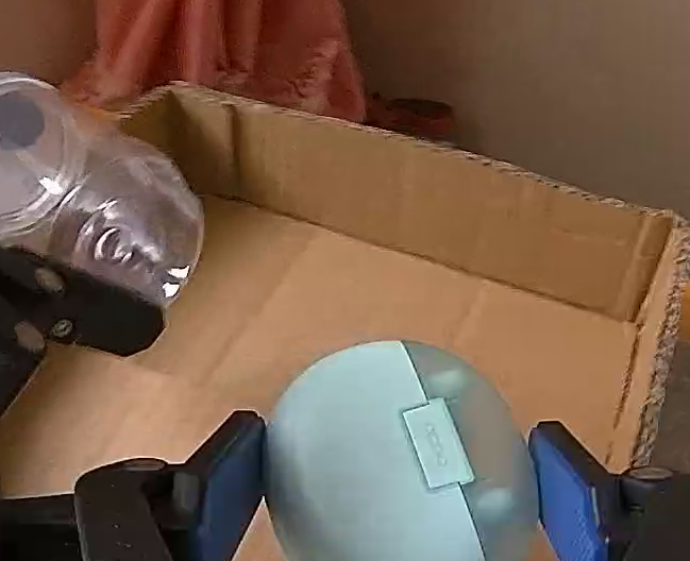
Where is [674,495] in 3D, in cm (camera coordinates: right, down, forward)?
(4.0, 2.7, 8.8)

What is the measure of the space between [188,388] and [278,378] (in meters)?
0.037

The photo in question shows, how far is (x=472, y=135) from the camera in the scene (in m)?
0.997

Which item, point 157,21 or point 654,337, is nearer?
point 654,337

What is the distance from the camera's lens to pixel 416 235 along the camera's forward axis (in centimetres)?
36.8

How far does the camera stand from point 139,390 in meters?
0.314

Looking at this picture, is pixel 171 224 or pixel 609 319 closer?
pixel 171 224

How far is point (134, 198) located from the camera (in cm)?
20.0

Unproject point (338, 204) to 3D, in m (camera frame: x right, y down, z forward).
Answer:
(-0.003, -0.036, 0.377)

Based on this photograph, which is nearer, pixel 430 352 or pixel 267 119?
pixel 430 352

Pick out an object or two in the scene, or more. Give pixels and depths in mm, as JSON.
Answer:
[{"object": "round pale-green case", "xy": [396, 483], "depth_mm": 123}, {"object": "box", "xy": [406, 213], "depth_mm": 363}]

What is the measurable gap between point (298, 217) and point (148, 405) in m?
0.130

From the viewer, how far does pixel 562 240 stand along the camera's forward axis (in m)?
0.335

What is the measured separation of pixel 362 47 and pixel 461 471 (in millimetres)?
933

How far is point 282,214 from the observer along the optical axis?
15.58 inches

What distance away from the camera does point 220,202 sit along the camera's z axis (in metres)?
0.402

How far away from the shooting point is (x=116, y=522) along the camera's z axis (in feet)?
0.280

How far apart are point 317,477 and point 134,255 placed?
0.095 metres
